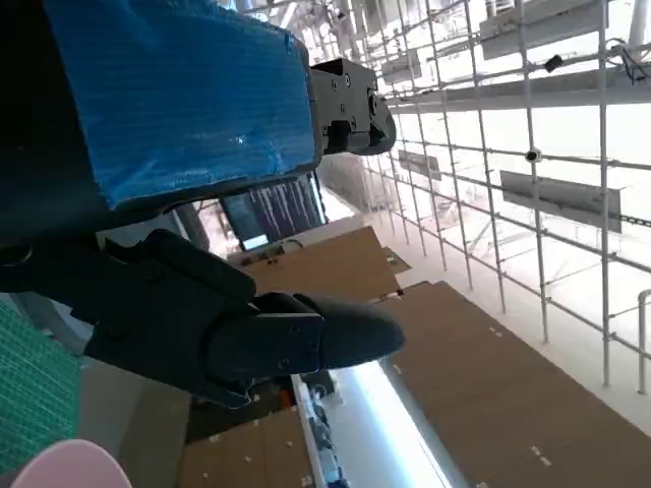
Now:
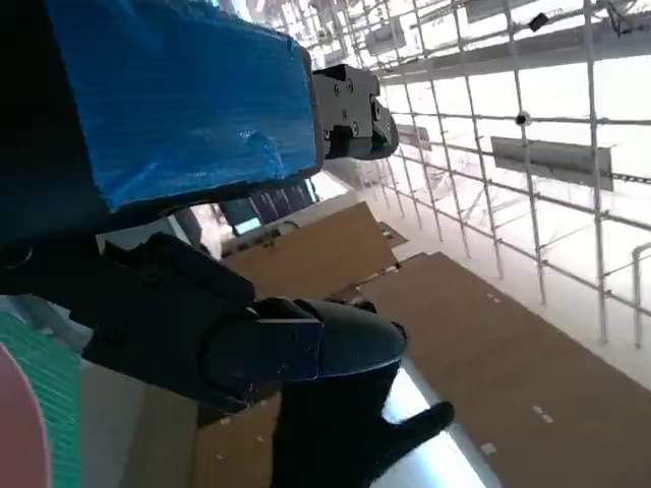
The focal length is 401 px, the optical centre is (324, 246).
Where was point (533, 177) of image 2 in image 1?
[541, 213]
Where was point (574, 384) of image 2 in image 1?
[574, 427]
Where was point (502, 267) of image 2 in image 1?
[506, 301]
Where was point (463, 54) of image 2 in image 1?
[477, 89]
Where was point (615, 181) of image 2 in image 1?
[624, 223]
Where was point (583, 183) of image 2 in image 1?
[591, 223]
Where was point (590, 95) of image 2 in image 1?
[601, 137]
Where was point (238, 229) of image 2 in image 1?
[245, 245]
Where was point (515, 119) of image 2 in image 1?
[525, 155]
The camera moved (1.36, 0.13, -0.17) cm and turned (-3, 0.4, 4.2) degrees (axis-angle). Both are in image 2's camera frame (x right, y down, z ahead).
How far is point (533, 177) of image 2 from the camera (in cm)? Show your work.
Match in image 1: (541, 213)
Lens distortion: small
Without the rotation = (541, 213) rotated by (3, -0.4, -4.2) degrees = (535, 176)
Parallax in x = 535 − 533 = 2 px, too small to triangulate
Depth ≈ 323.9 cm
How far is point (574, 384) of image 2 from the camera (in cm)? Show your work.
Match in image 1: (574, 427)
Lens distortion: small
Without the rotation = (574, 427) rotated by (3, -0.4, -4.2) degrees = (577, 384)
Parallax in x = 577 − 574 = 3 px, too small to triangulate
Depth ≈ 217.8 cm
